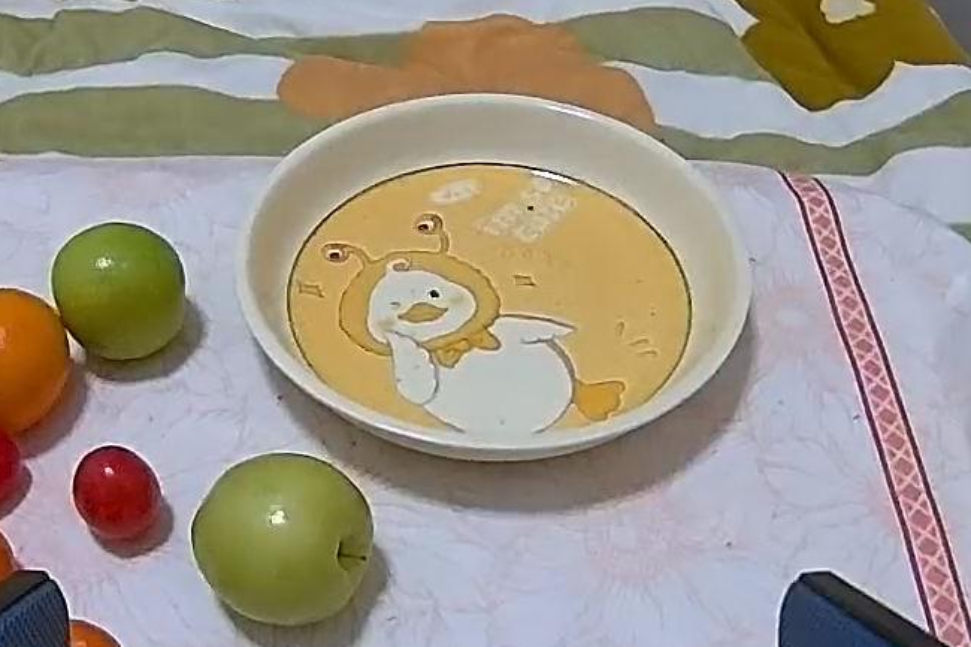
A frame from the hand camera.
Operator: What would you say the width of the green apple @ (278, 529) is? Report lengths in millimetres. No need to be exact. Tell me briefly.
Robot: Looks like 54 mm.
Operator: Could you check which is nearer to the camera, the plate or the green apple @ (278, 529)? Tell me briefly.
Robot: the green apple
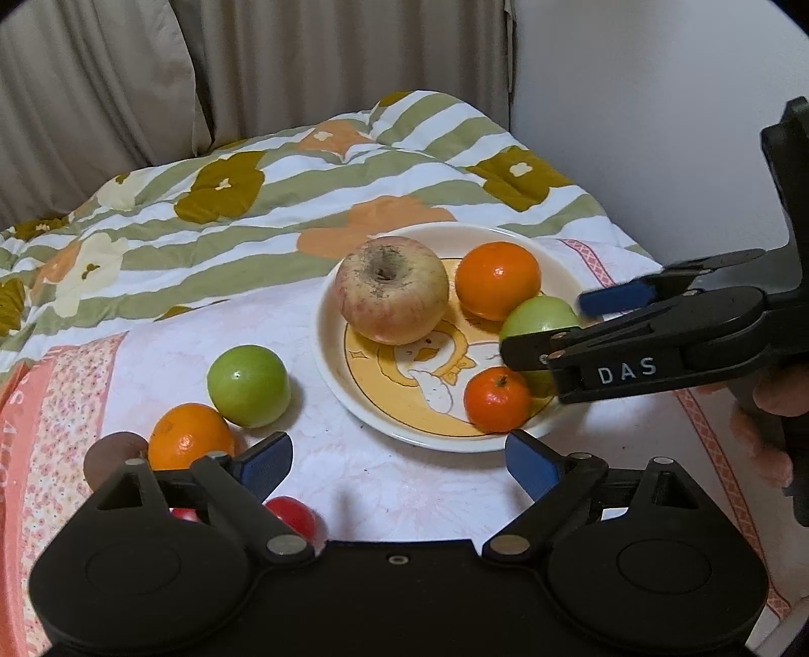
Operator: What would you say the width of the pale apple @ (392, 283) is? Report lengths in millimetres. No need to be exact. Tell me briefly.
Robot: Looks like 69 mm.
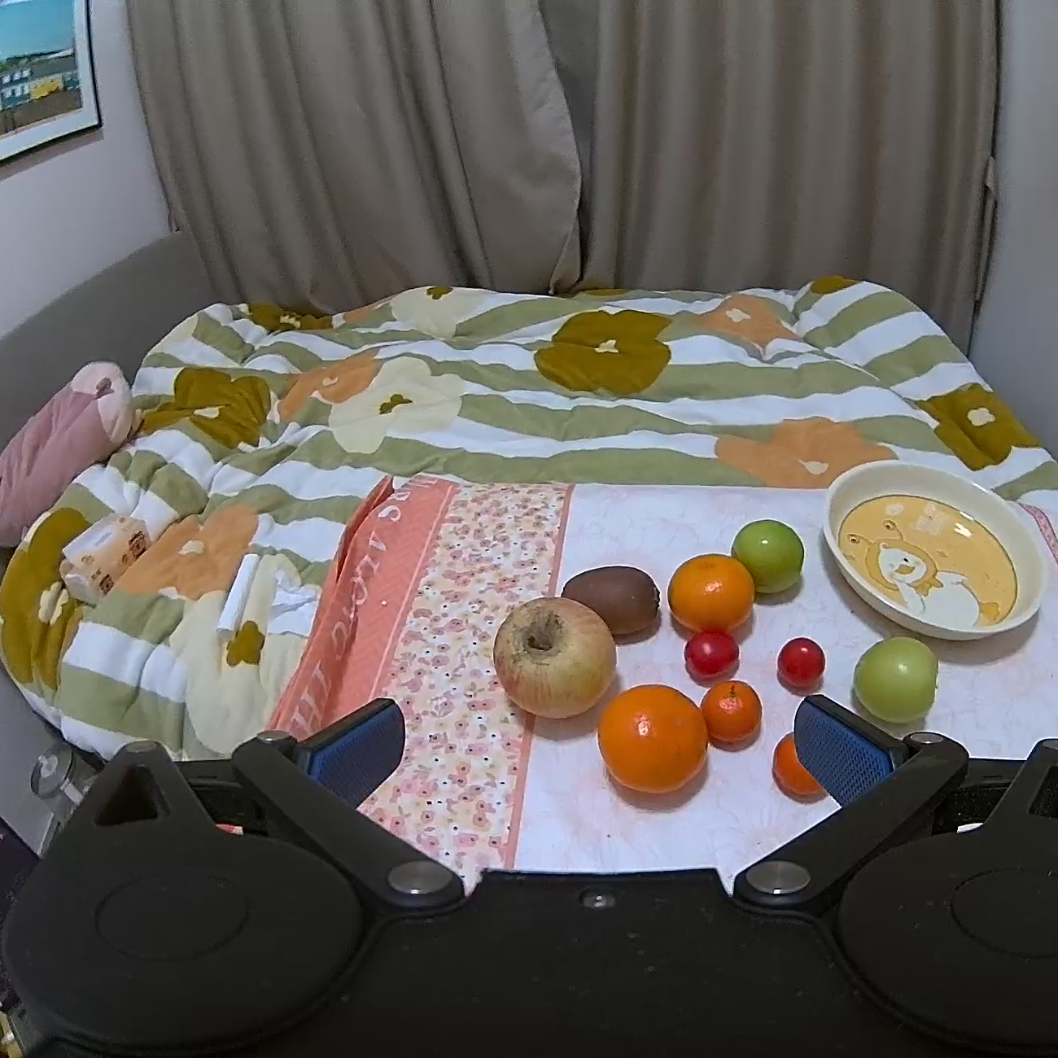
Operator: What would you say the width of the large apple @ (557, 655) is? Report lengths in millimetres. No need to be exact. Tell me briefly.
Robot: Looks like 70 mm.
